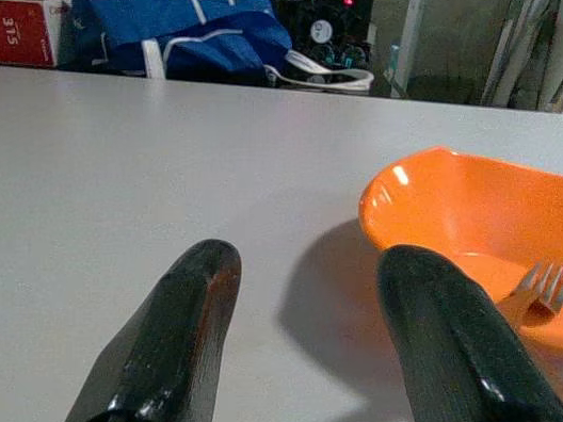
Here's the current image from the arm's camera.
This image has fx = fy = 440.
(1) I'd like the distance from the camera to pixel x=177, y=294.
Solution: It's 7.4 centimeters away.
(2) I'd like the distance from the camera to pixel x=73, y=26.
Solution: It's 78.5 centimeters away.
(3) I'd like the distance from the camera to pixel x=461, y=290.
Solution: It's 7.7 centimeters away.
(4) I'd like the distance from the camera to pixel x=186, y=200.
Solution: It's 36.0 centimeters away.
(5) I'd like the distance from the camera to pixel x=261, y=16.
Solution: It's 76.1 centimeters away.
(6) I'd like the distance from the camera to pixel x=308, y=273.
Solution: It's 28.3 centimeters away.
